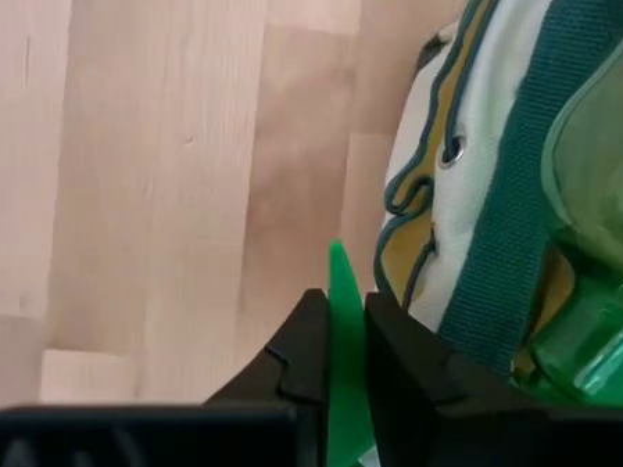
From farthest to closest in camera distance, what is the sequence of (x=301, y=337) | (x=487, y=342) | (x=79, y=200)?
(x=79, y=200), (x=487, y=342), (x=301, y=337)

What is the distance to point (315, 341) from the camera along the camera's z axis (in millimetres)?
78

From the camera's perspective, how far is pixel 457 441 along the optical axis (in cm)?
5.4

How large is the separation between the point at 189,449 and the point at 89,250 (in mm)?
209

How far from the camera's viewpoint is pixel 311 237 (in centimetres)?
22.9

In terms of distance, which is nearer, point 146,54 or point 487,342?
point 487,342

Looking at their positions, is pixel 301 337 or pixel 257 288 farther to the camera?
pixel 257 288

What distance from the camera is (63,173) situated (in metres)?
0.21

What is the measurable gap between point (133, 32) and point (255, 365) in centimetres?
20.2

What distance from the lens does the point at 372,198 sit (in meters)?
0.23

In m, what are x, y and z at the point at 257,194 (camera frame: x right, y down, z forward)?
(-0.027, -0.019, 0.225)

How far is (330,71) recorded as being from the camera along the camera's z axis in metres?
0.23

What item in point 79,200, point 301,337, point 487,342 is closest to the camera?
point 301,337

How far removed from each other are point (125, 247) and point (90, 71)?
3.39 inches

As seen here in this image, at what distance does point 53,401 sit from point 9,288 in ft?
0.20

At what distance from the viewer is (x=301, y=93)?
225 millimetres

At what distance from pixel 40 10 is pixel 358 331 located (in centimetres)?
22.2

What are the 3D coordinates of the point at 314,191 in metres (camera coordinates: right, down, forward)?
(0.001, -0.021, 0.228)

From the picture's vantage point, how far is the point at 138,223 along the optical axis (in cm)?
22.0

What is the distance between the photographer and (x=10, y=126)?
21.1 centimetres

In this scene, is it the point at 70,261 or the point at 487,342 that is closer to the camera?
the point at 487,342

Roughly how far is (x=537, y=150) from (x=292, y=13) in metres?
0.15

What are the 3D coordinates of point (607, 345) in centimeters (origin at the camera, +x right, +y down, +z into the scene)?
(6.9, 2.6, 10.6)
